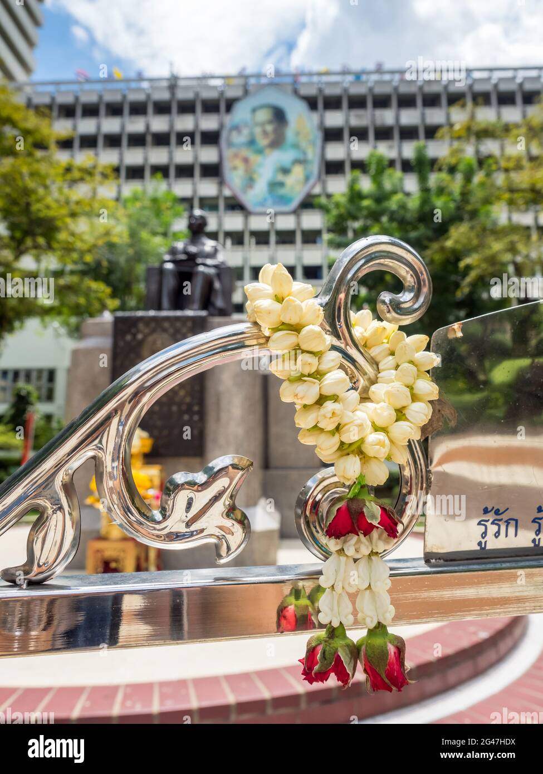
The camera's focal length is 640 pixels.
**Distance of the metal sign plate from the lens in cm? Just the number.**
34.8

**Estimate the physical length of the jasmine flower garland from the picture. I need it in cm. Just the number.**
19.4

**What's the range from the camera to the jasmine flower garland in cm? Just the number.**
30.3

